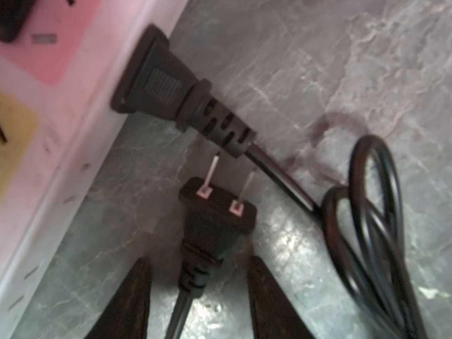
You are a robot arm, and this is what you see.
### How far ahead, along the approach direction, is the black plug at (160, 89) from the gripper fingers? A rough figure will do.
9 millimetres

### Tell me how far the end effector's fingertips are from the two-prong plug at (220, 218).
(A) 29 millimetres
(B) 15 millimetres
A

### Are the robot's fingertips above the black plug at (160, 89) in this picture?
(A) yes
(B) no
B

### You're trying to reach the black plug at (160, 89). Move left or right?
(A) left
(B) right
A

